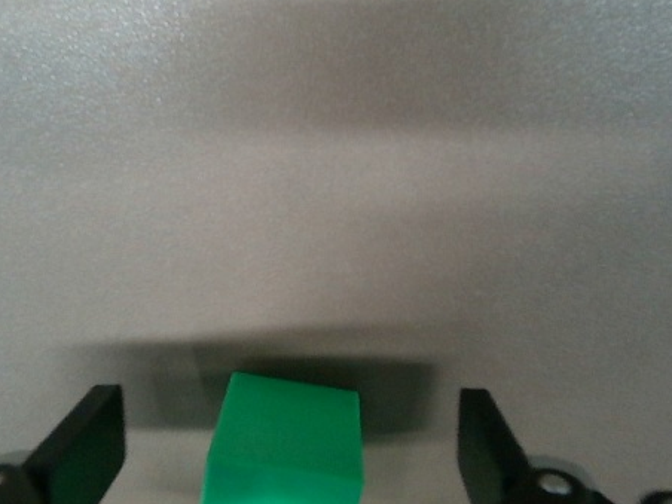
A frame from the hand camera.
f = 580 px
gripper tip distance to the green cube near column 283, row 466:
40 millimetres
